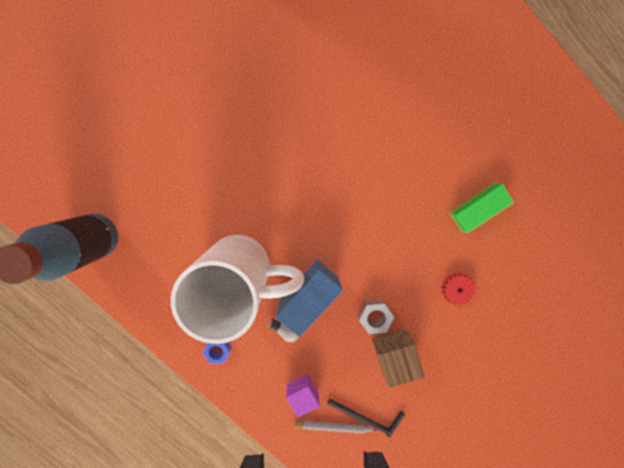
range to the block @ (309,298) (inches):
15
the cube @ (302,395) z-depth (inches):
16
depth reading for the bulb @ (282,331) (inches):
16
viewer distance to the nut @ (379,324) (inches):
17
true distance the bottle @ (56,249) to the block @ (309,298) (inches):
9
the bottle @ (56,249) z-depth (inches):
12
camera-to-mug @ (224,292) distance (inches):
16
